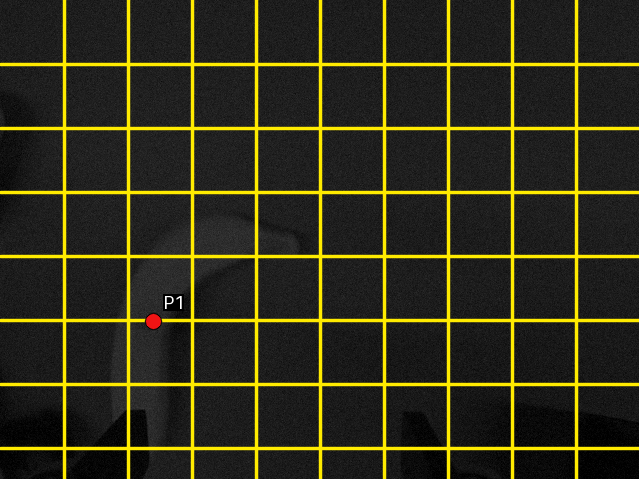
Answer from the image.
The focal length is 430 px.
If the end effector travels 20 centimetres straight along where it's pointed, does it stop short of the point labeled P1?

nope

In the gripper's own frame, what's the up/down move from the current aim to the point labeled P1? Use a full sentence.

In the tool frame, the up-or-down offset from the tool line to the point labeled P1 is 2.1 centimetres up.

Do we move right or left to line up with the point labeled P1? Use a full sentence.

Horizontally, the point labeled P1 is offset from the gripper to the left.

